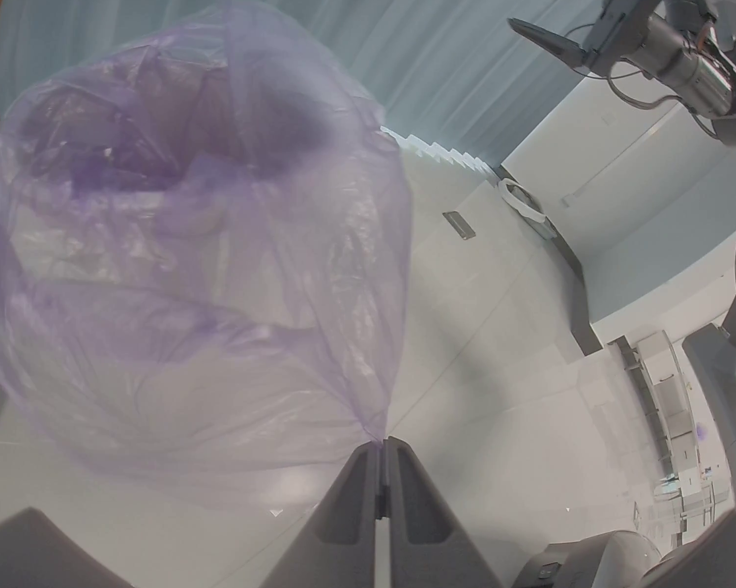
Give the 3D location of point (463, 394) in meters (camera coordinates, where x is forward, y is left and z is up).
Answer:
(0.412, -0.169, -0.176)

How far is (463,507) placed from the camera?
0.936 ft

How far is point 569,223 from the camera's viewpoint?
1.57m

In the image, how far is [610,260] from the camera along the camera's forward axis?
112.8 cm

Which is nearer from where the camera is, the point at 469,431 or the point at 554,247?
the point at 469,431

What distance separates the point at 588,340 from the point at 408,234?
912 mm

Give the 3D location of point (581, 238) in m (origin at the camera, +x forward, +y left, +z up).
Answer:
(1.540, -1.595, 0.449)

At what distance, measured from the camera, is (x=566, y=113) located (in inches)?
51.04

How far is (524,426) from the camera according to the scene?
0.44 metres

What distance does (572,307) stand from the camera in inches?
42.35

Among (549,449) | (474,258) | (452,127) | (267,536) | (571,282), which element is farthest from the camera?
(571,282)

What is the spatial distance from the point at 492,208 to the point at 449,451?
1.19 meters

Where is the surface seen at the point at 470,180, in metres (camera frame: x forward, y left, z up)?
(1.236, -0.538, 0.609)

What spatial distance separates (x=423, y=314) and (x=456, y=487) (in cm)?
30.5

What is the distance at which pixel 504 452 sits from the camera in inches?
14.88

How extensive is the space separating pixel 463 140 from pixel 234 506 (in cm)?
163.8

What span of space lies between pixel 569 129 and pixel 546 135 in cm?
17.3

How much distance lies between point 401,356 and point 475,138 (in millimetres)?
1438

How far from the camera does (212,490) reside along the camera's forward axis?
18.6cm

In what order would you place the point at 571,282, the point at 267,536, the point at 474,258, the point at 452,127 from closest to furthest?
the point at 267,536, the point at 474,258, the point at 452,127, the point at 571,282

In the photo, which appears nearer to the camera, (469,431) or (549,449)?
(469,431)

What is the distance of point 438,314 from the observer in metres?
0.50

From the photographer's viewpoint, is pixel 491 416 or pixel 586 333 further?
pixel 586 333
